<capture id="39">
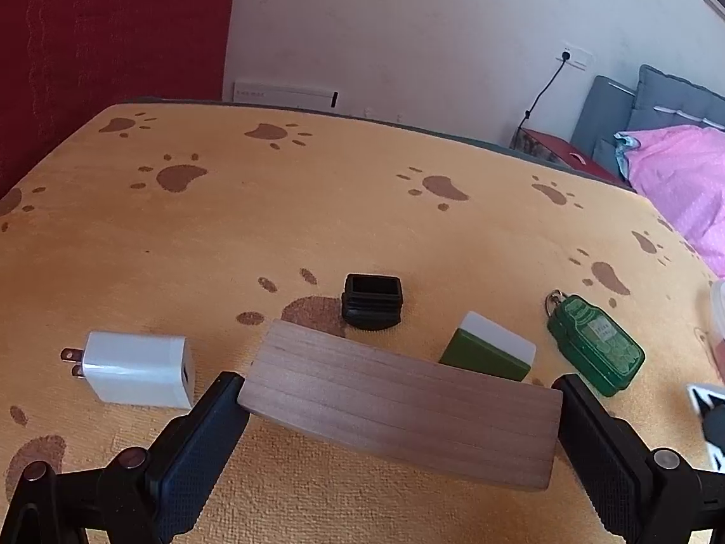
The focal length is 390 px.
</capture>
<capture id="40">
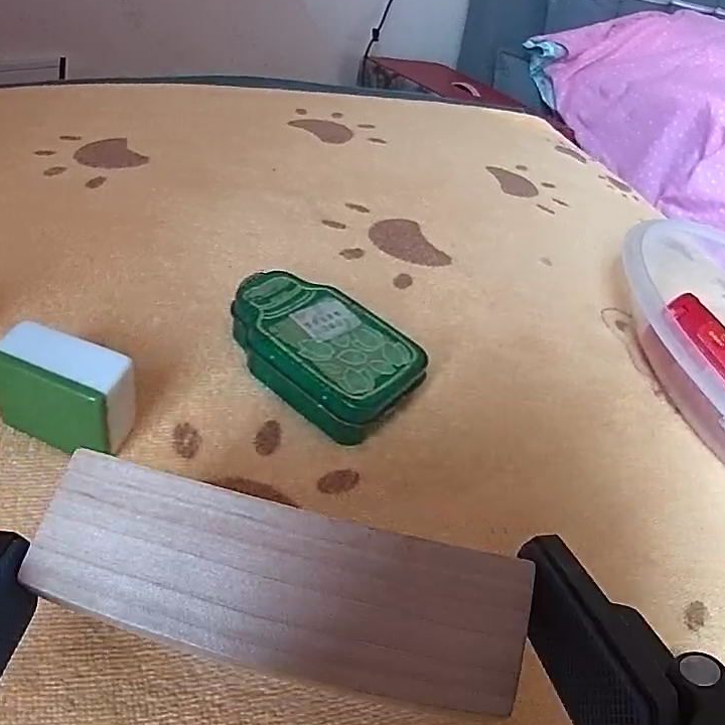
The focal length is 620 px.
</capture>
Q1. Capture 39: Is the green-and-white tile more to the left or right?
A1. Right

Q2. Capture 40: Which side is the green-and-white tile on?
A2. Left

